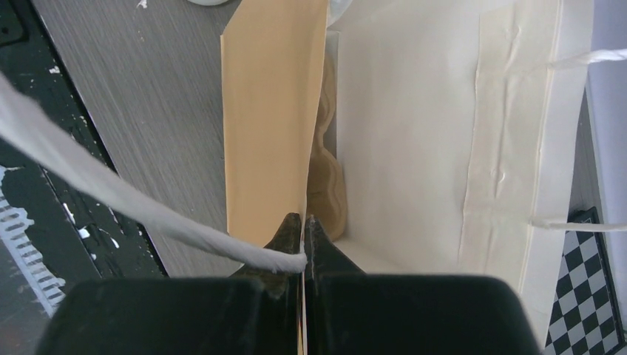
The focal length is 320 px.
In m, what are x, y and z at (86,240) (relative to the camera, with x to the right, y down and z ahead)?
(-0.255, 0.068, 0.363)

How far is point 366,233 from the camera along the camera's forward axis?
32.1 centimetres

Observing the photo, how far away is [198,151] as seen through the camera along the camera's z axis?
383 millimetres

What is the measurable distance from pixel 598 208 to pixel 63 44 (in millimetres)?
837

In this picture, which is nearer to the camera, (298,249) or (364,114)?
(298,249)

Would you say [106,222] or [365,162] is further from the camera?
[106,222]

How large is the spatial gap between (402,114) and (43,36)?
1.216ft

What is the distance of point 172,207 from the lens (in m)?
0.384

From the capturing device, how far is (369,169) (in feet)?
1.015

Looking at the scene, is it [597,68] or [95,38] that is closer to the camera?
[95,38]

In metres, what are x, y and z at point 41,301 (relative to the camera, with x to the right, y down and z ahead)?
(-0.304, 0.136, 0.359)

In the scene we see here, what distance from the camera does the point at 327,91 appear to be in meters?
0.330

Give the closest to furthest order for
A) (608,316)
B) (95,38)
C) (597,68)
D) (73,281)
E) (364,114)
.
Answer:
1. (364,114)
2. (95,38)
3. (73,281)
4. (597,68)
5. (608,316)

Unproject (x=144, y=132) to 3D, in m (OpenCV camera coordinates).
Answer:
(-0.189, -0.056, 0.365)

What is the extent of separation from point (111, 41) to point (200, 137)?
0.136 m

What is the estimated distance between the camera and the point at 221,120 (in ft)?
1.260

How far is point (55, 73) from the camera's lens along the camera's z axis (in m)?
0.333

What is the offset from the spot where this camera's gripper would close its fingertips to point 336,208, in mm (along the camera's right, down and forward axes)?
(31, 10, 186)

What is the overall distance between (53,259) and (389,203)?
37.1cm

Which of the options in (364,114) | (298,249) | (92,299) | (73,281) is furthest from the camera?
(73,281)

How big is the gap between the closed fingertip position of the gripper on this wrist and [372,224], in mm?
177

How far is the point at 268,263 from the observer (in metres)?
0.086

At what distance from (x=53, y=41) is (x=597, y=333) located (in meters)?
0.948

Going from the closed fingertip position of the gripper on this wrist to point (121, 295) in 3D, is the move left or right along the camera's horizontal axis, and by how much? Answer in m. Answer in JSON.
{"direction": "left", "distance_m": 0.016}

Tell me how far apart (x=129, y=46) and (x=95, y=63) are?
1.56 inches

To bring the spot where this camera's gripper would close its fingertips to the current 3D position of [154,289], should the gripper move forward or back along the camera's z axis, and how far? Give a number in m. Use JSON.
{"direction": "back", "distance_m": 0.116}

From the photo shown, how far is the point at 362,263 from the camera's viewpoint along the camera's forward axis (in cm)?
30.0
